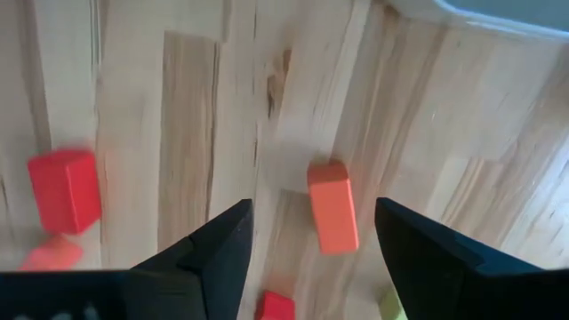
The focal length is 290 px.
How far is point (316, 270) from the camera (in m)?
0.268
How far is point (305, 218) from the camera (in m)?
0.247
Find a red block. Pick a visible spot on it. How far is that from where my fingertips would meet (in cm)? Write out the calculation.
Where the fingertips would meet: pixel (316, 210), depth ≈ 10.9 cm
Red block: pixel (62, 170), depth ≈ 20.8 cm
Ahead = object depth - fingertip depth = 20.8 - 10.9 = 9.9 cm
Right of the fingertips ≈ -17.6 cm
Down from the fingertips ≈ -1.2 cm
Straight-line distance = sqrt(ahead^2 + right^2 + down^2) = sqrt(9.9^2 + (-17.6)^2 + (-1.2)^2) = 20.2 cm
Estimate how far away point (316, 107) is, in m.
0.211
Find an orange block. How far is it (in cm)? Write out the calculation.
Pixel: (329, 179)
Opposite edges: (326, 165), (339, 253)
Span in the image = sqrt((339 - 326)^2 + (253 - 165)^2) = 89 px
True span ≈ 6.8 cm
Depth = focal length * true span / span in the image = 290 * 6.8 / 89 = 22.2 cm
